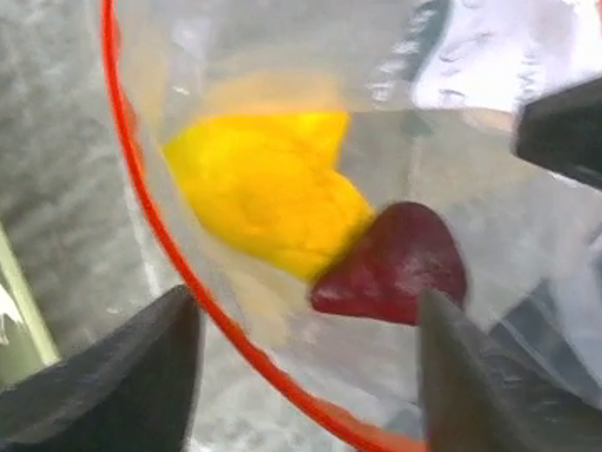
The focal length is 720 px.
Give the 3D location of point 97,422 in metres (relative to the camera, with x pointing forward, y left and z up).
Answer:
(0.084, 0.023, -0.023)

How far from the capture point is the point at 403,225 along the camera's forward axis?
0.276m

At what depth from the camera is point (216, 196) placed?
258 mm

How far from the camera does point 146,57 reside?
39.5 centimetres

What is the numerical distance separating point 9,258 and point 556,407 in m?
0.251

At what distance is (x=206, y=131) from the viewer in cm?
26.4

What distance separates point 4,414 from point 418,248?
0.203m

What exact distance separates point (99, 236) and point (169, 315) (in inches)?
10.74

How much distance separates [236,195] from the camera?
0.839ft

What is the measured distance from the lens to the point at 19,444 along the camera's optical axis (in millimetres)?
70

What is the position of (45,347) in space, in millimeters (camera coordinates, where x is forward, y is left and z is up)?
(292, 101, -48)

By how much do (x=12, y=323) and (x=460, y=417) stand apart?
1.032 feet

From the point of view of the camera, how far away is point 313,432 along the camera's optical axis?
0.409 metres

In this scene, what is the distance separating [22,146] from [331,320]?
0.632ft

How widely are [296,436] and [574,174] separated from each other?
0.292 m

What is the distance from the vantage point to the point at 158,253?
0.391 m

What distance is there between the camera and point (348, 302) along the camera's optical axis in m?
0.274

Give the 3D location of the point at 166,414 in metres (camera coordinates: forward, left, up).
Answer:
(0.115, 0.021, -0.030)
